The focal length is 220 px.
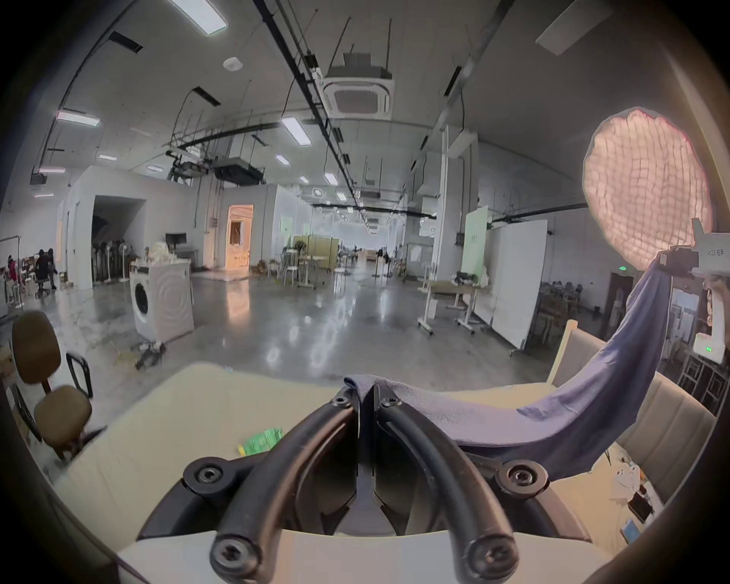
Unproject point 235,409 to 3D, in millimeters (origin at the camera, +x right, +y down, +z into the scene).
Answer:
(-492, 442, 645)

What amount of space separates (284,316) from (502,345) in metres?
3.309

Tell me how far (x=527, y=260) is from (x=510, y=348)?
1.265 metres

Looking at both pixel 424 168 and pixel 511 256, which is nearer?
pixel 511 256

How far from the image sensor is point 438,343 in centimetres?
268.6

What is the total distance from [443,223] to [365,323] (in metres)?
4.034

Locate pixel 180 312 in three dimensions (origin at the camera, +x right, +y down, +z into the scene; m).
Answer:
(-2.048, 0.220, 1.829)

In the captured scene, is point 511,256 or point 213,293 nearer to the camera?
point 511,256

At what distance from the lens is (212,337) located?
209.2cm

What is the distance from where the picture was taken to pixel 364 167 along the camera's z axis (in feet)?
25.058

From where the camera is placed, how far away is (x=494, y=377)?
1853mm

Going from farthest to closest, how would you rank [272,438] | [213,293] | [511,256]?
1. [213,293]
2. [511,256]
3. [272,438]

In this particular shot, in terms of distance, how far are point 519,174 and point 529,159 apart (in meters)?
0.747

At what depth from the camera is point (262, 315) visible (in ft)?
10.051

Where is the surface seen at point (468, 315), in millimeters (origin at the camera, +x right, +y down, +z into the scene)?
(1812, 393, 3498)

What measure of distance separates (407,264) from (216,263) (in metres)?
6.729

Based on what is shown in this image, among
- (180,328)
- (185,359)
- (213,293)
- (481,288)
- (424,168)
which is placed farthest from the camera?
(424,168)

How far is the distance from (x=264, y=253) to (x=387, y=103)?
5.758 m

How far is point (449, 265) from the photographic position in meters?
5.754

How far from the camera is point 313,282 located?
570.4 centimetres

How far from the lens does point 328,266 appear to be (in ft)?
22.777

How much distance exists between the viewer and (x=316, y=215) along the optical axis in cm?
711.1

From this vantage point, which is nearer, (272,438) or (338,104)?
(272,438)
